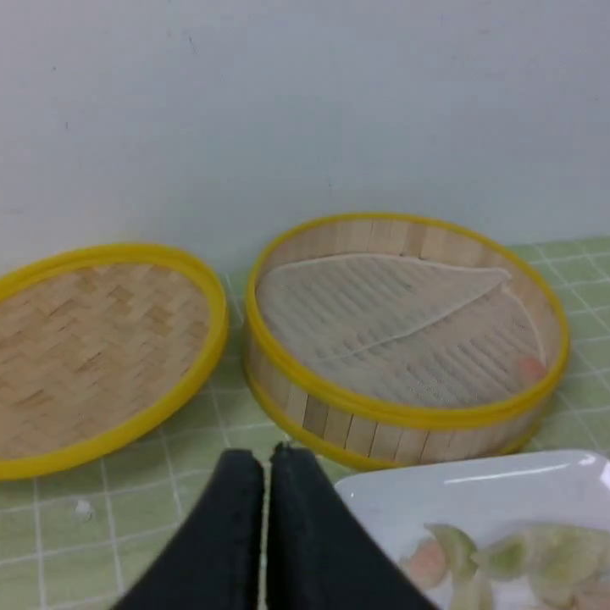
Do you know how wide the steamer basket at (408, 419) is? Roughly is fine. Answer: ~25 cm
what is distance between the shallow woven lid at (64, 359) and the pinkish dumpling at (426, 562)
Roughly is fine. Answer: ~31 cm
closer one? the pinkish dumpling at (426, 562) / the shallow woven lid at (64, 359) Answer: the pinkish dumpling
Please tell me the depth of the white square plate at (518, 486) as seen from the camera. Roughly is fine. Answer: ~55 cm
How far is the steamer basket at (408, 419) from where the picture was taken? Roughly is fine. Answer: ~52 cm
